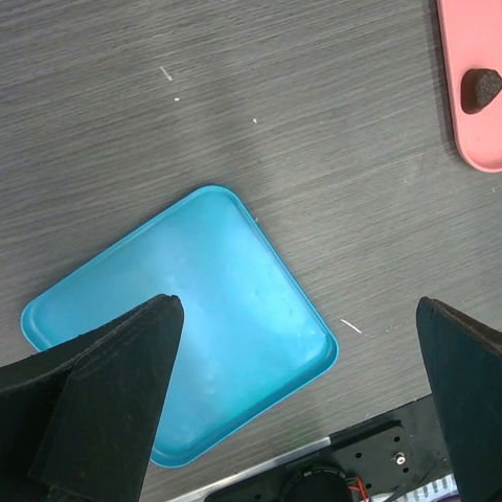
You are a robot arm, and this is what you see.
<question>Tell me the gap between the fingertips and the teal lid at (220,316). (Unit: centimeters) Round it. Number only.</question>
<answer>19</answer>
